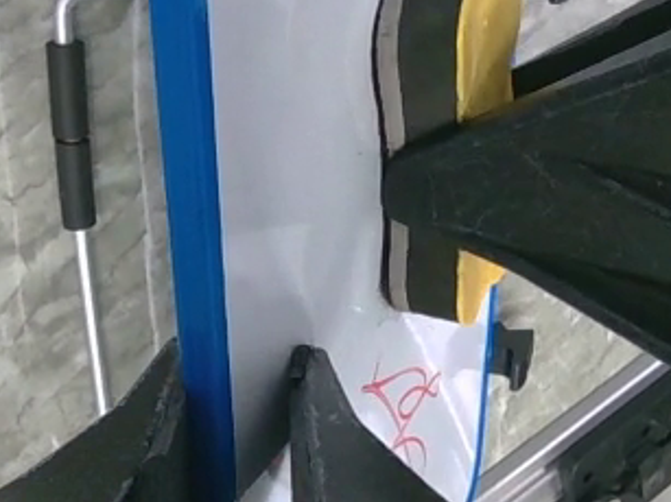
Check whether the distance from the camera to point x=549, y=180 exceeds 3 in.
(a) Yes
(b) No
a
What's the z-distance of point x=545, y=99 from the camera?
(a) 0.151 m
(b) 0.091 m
a
